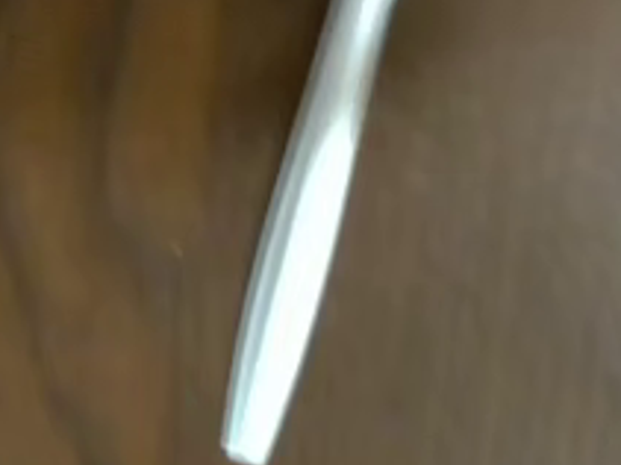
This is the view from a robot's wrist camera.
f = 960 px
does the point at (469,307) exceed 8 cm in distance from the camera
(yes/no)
yes

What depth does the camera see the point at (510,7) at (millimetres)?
around 158 mm

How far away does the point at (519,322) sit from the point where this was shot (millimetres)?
around 176 mm

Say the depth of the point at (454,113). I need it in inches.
around 6.5 in

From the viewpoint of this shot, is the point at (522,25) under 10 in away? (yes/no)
yes

